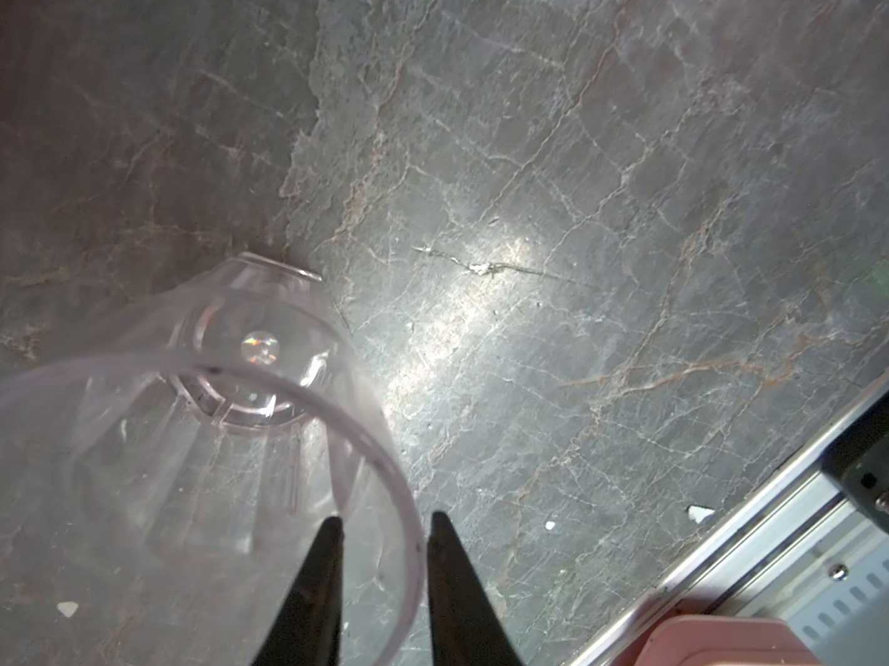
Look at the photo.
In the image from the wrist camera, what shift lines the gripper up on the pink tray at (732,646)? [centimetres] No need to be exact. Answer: 17 cm right / 15 cm down.
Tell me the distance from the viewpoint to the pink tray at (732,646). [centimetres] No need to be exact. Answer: 21 cm.
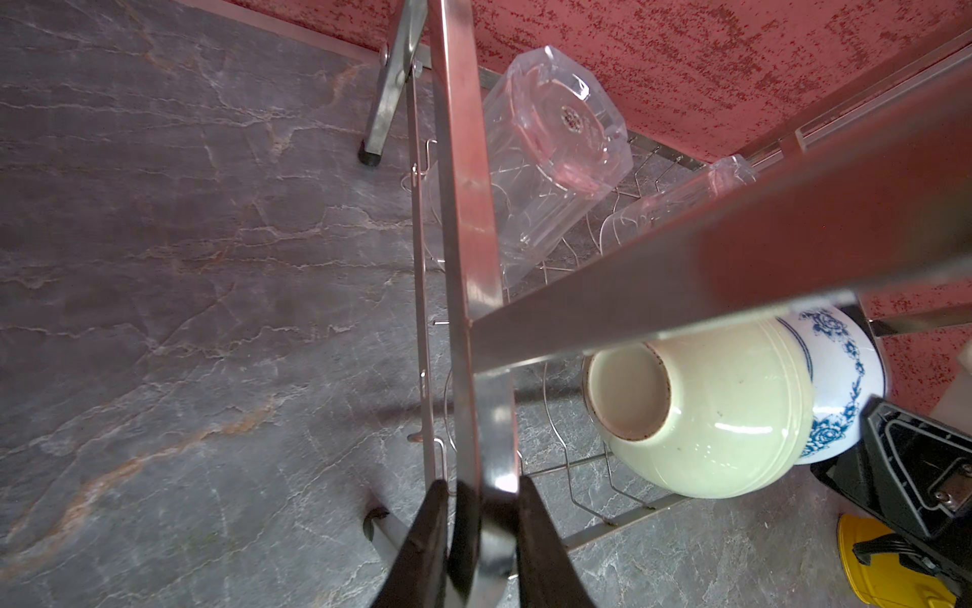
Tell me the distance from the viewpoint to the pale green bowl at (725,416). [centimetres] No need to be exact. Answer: 16 cm.
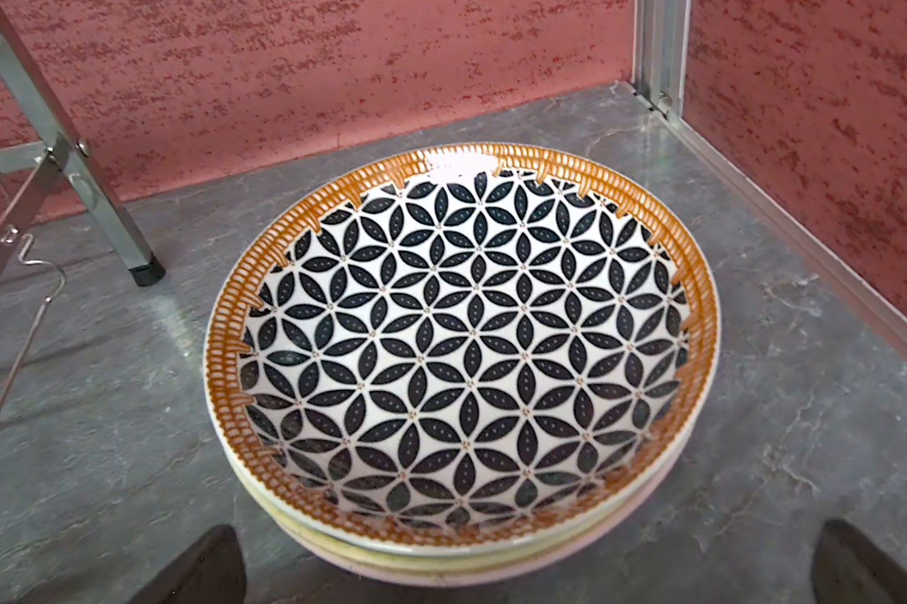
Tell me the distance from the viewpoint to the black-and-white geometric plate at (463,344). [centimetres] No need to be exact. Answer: 26 cm.
